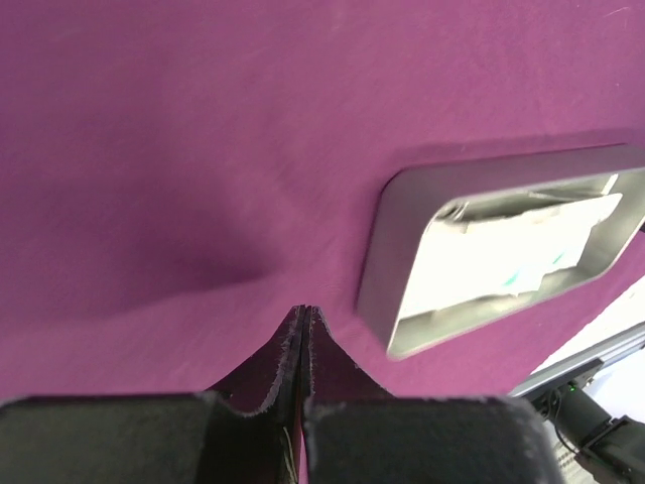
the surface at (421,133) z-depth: 15.2 centimeters
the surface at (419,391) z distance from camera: 31.0 centimeters
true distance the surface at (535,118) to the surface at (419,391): 21.9 centimeters
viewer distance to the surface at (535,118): 18.0 centimeters
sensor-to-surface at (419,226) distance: 14.5 centimeters
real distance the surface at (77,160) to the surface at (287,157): 6.0 centimeters
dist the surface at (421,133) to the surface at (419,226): 3.7 centimeters
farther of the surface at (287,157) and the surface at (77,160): the surface at (287,157)
